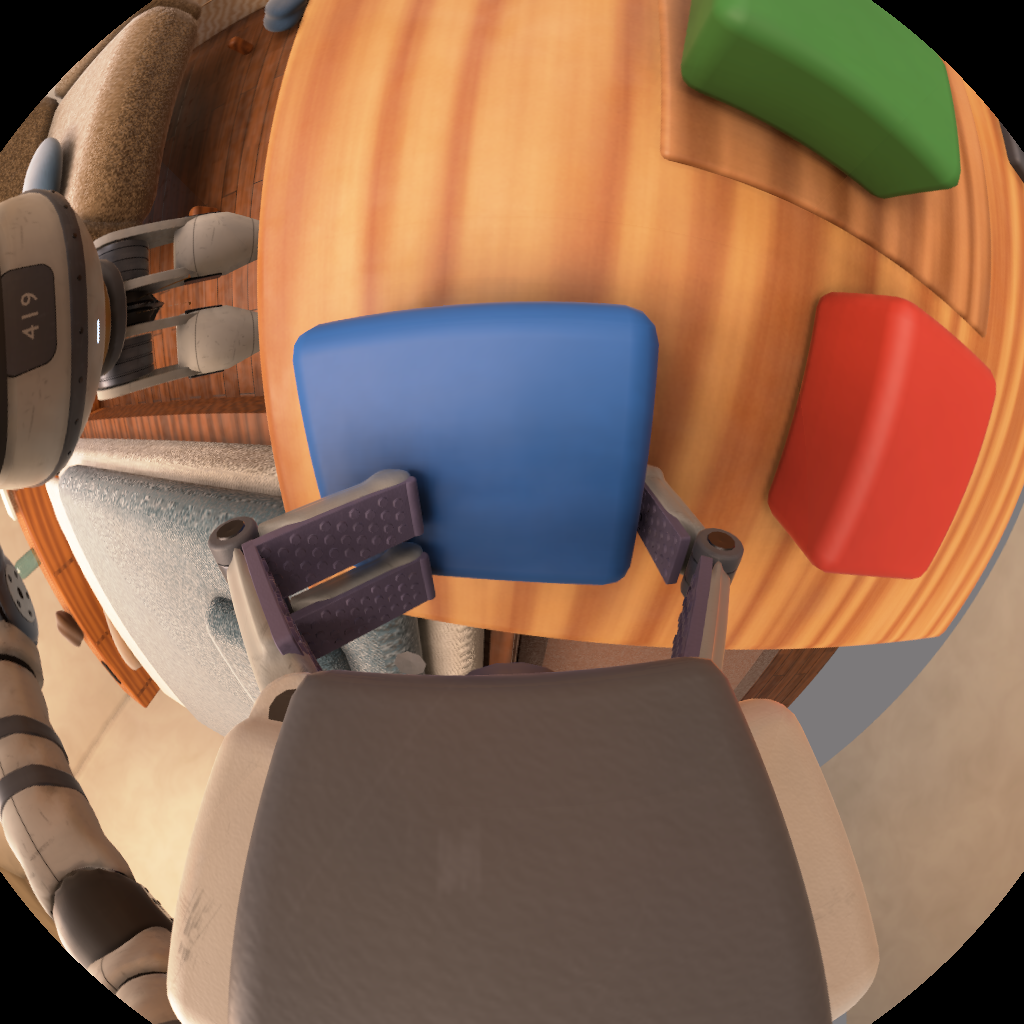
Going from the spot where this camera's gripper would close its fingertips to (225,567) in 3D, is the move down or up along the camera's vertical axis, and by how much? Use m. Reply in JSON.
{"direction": "down", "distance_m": 0.018}

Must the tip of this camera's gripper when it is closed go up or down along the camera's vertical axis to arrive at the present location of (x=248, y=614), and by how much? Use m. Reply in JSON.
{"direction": "down", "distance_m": 0.024}

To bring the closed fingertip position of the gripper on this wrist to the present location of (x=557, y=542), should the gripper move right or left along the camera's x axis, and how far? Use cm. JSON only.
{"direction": "right", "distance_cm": 1.8}

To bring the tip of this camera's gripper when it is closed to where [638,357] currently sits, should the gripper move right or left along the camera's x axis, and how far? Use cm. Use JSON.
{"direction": "right", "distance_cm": 3.5}

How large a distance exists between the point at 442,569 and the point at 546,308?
0.285 ft

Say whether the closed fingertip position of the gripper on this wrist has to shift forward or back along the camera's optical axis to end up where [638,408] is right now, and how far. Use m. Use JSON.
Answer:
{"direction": "back", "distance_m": 0.042}

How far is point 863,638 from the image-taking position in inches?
7.78

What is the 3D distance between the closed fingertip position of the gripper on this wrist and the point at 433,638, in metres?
0.689

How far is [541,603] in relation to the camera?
206 millimetres

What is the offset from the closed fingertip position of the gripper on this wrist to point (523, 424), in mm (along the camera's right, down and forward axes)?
(7, -19, -37)

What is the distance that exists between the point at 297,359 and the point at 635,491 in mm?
107

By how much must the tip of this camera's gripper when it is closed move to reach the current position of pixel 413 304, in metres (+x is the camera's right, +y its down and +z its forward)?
(-0.037, -0.082, 0.003)

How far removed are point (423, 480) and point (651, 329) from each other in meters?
0.075

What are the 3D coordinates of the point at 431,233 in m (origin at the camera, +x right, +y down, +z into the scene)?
(-0.032, -0.111, 0.120)

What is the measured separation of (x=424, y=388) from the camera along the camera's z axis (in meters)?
0.094

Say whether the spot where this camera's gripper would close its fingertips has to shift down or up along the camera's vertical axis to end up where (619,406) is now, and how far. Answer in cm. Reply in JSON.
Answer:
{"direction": "up", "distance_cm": 2.3}

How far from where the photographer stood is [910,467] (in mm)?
80

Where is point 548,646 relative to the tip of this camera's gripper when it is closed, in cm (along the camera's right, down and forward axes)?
(14.4, 51.8, 124.3)

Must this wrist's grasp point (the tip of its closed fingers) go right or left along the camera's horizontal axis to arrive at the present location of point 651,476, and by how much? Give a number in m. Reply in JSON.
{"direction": "right", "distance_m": 0.053}

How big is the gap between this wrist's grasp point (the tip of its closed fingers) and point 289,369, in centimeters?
12.7
